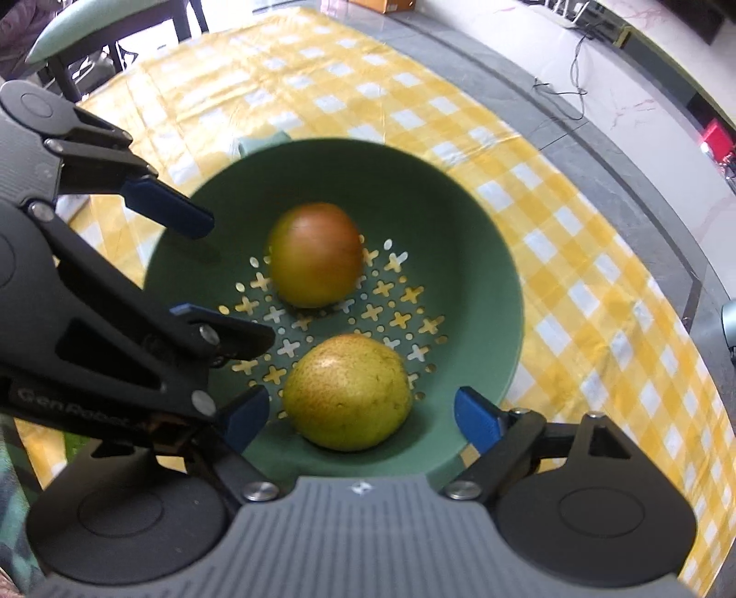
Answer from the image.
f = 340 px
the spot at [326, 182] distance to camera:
21.2 cm
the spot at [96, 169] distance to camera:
9.4 cm
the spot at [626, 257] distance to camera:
28.6 cm
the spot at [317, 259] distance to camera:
19.4 cm
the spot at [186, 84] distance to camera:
33.1 cm
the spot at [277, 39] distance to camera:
38.1 cm
